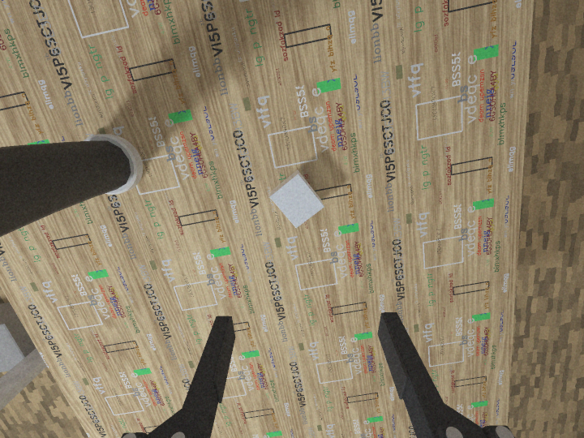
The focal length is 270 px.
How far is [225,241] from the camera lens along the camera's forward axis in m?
0.465

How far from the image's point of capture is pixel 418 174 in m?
0.434

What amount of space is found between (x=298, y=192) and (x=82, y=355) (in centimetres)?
54.3

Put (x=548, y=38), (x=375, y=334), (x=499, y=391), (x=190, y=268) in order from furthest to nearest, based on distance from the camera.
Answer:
(x=548, y=38) > (x=499, y=391) > (x=375, y=334) > (x=190, y=268)

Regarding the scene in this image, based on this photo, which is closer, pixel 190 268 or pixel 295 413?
pixel 190 268

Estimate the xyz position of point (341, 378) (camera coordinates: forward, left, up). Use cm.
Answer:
(55.7, -10.1, -32.8)

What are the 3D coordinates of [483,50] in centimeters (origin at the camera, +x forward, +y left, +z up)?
(38.2, -27.1, 23.7)

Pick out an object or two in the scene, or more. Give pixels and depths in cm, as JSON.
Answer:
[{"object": "block", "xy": [296, 199], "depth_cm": 39.6}]

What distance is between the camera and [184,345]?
0.530 metres

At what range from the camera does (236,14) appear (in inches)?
14.46

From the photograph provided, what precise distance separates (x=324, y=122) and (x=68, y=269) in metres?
0.508

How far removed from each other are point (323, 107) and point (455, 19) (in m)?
0.210

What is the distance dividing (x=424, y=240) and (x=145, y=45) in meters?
0.523

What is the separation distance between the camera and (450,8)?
1.204 feet

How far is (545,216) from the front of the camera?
123.7cm

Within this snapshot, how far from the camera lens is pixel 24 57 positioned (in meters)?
0.381

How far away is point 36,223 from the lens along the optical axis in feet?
1.488

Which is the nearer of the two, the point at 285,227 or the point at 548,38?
the point at 285,227
